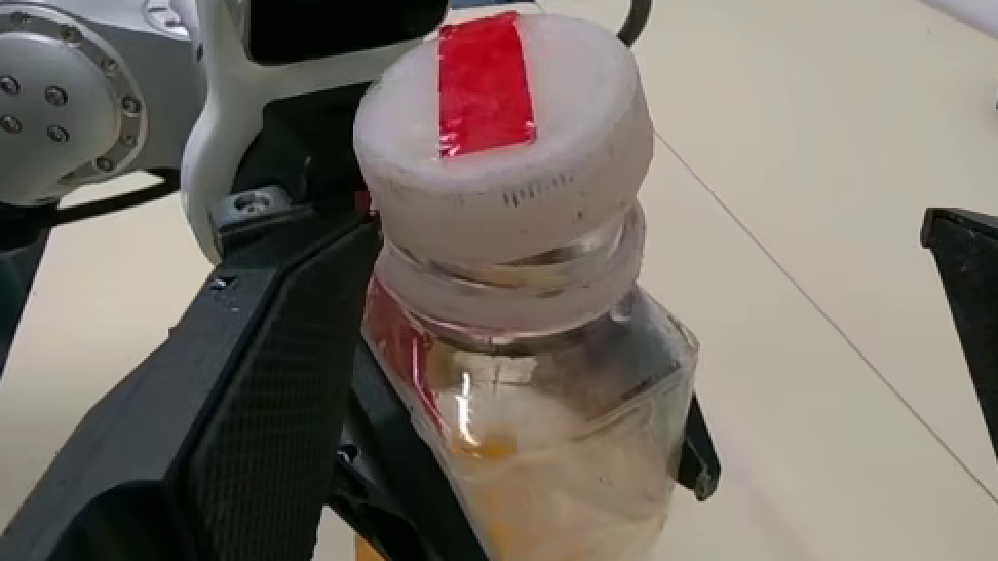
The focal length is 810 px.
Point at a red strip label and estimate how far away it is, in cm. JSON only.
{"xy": [485, 105], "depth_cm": 11.1}
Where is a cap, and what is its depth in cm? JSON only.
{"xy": [516, 200], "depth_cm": 9.7}
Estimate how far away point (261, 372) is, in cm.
6.7
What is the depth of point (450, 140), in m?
0.104
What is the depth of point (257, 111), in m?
0.152
